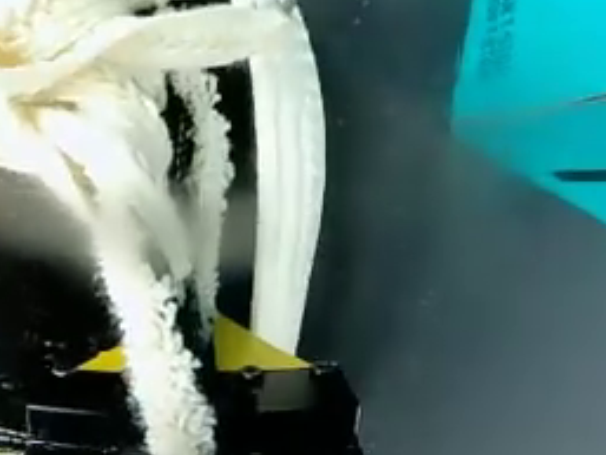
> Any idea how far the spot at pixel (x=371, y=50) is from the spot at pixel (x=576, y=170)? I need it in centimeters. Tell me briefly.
Somewhere around 11.0 cm.
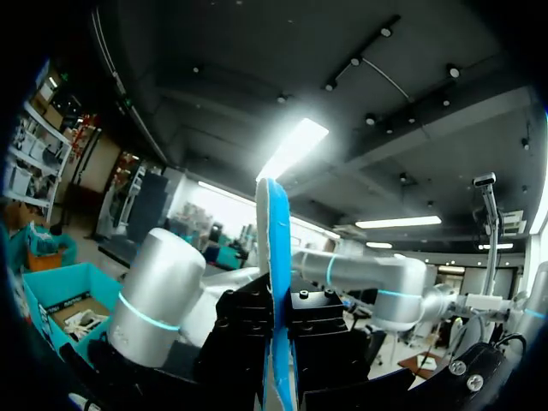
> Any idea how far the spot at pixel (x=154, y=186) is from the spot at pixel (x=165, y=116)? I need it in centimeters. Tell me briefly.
Somewhere around 229.3 cm.
